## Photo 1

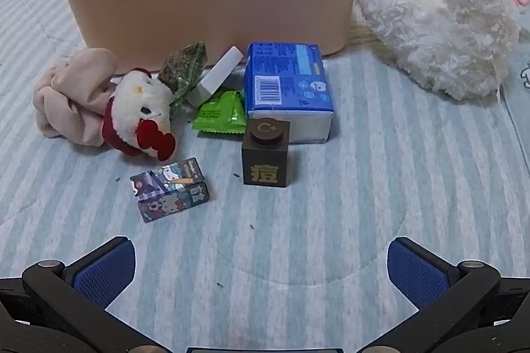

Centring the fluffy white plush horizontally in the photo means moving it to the left.
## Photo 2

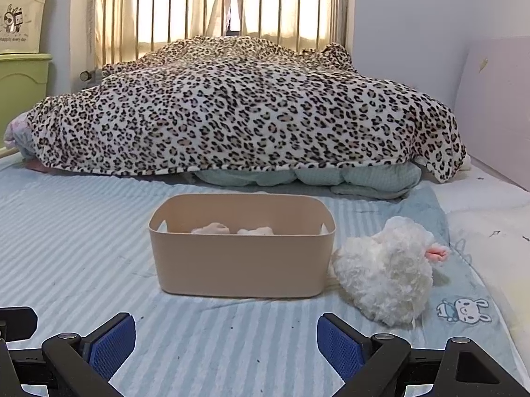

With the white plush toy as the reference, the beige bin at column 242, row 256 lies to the left in the picture.
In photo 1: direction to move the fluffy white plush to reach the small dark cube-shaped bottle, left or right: left
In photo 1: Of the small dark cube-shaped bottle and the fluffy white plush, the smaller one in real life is the small dark cube-shaped bottle.
